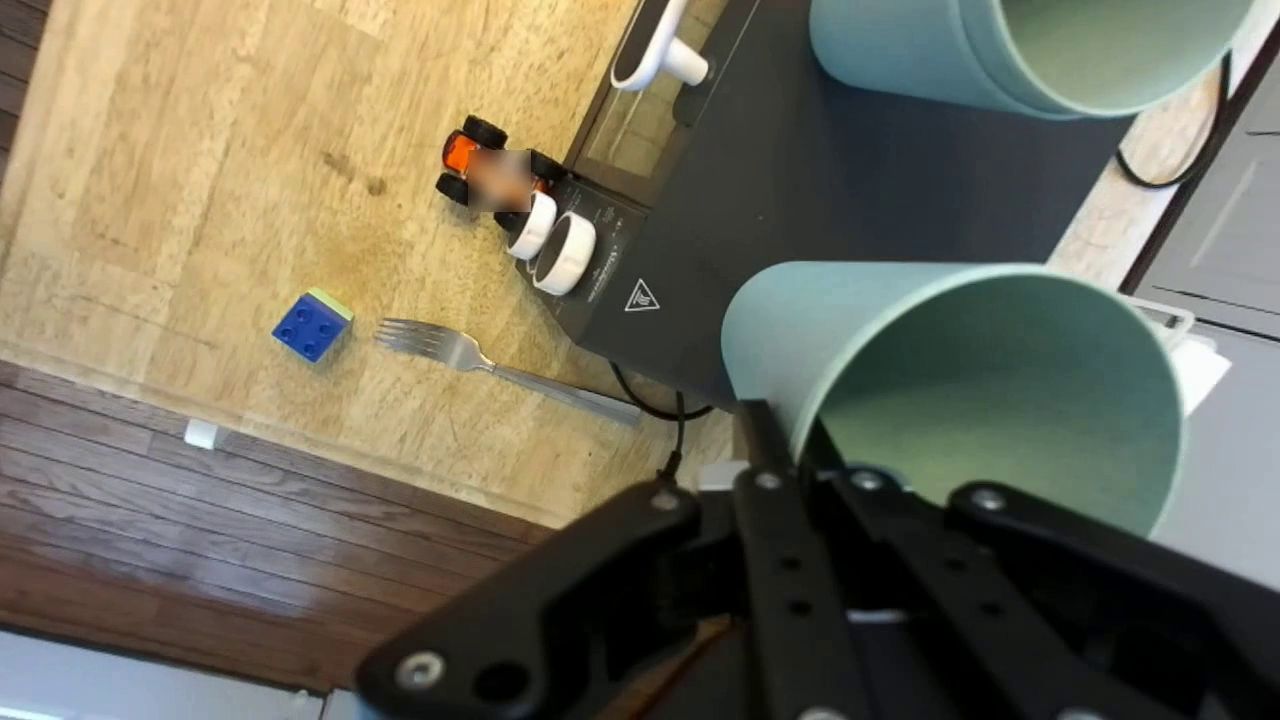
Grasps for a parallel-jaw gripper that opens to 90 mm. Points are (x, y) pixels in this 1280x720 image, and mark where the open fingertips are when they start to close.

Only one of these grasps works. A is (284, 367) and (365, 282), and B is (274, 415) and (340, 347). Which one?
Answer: A

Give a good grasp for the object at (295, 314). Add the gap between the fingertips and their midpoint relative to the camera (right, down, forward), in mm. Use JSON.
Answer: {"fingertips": [[281, 294], [352, 344]], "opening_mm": 54, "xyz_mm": [-220, -31, 493]}

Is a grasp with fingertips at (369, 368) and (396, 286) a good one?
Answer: Yes

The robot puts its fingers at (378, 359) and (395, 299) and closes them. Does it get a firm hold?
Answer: Yes

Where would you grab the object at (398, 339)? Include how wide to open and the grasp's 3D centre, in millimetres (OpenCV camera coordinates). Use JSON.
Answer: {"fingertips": [[378, 359], [405, 299]], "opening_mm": 48, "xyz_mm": [-178, -25, 513]}

